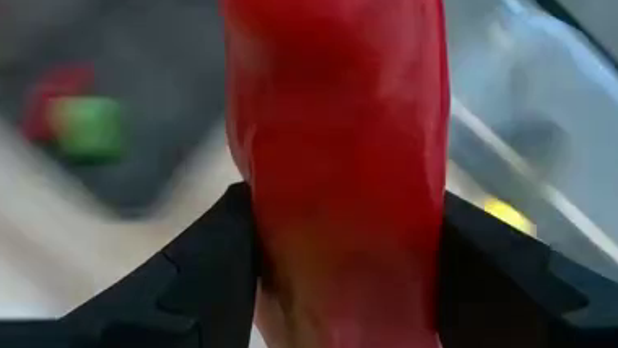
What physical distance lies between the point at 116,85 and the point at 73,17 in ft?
0.170

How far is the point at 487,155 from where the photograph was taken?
384 millimetres

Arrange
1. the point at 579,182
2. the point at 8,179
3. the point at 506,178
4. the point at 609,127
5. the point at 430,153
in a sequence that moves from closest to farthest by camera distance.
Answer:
the point at 430,153
the point at 609,127
the point at 8,179
the point at 579,182
the point at 506,178

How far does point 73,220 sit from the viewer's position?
1.028ft

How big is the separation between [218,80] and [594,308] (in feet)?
1.033

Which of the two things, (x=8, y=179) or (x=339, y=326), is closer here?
(x=339, y=326)

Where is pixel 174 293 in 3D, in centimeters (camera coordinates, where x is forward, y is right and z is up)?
(6.5, -1.6, -1.4)

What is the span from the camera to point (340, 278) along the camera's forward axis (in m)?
0.091

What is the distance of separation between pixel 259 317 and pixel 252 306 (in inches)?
0.48

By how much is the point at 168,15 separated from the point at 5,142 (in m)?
0.128

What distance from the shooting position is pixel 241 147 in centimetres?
9.2

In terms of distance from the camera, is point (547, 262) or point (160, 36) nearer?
point (547, 262)

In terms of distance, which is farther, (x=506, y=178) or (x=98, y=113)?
(x=506, y=178)

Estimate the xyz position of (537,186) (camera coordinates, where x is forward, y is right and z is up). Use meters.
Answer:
(0.377, 0.160, -0.008)

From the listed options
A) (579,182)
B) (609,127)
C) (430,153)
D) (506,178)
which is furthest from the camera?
(506,178)

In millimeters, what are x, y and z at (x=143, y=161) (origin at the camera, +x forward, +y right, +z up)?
(330, -103, 8)

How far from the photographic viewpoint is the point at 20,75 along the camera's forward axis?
0.313 m

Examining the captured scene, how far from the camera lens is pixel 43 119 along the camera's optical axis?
0.306 m

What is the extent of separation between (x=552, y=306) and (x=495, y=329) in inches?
0.53

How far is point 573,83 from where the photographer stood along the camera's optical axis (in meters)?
0.271

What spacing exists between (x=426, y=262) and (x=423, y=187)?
14 millimetres

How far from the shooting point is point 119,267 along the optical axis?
0.318 metres

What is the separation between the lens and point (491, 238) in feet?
0.268
